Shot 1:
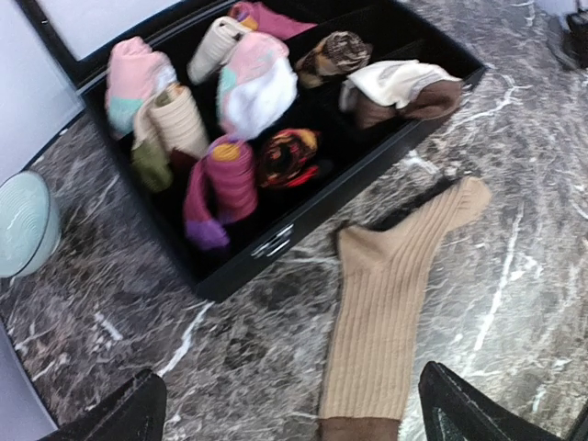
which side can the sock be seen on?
right
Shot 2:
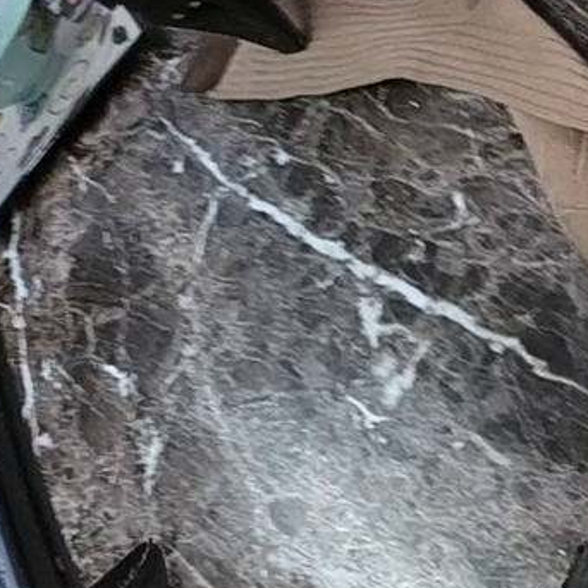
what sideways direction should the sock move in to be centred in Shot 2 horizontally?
left
